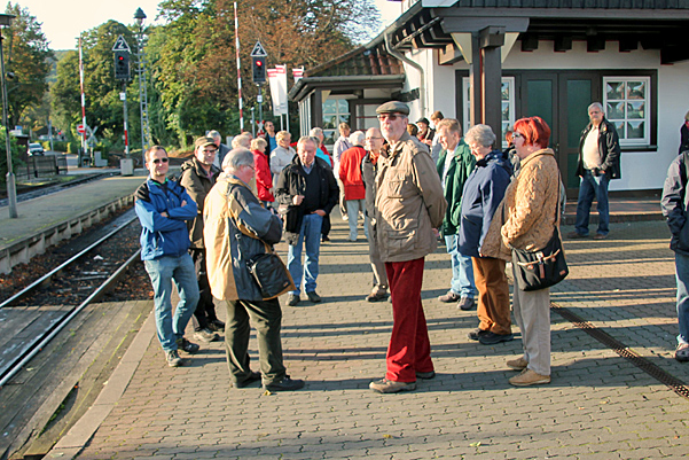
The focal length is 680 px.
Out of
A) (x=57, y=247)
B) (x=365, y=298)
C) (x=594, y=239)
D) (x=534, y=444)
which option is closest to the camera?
(x=534, y=444)

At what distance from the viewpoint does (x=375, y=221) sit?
504cm

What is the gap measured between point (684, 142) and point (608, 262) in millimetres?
4451

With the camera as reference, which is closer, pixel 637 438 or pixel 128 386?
pixel 637 438

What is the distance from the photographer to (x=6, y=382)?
5754 mm

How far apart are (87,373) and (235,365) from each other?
5.48 ft

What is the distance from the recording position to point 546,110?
1373 centimetres

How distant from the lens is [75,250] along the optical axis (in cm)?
1374

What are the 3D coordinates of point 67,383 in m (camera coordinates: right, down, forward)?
(-2.35, 1.30, 5.69)

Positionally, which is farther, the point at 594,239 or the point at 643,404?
the point at 594,239

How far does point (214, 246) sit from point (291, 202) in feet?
7.84

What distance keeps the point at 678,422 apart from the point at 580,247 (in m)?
6.01

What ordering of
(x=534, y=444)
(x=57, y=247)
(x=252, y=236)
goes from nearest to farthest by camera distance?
(x=534, y=444) → (x=252, y=236) → (x=57, y=247)

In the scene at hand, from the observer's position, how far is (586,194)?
10353 millimetres

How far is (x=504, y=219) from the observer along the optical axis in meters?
4.97

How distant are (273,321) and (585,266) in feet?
16.8

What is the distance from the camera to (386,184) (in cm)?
481

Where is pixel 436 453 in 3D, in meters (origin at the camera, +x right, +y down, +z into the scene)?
(0.52, 1.26, 3.82)

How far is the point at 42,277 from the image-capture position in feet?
35.3

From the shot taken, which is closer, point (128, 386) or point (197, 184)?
point (128, 386)

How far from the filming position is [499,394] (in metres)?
4.69

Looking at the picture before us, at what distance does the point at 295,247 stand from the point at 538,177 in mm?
3435

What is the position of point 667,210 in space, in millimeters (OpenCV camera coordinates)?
(2410, -146, 5057)
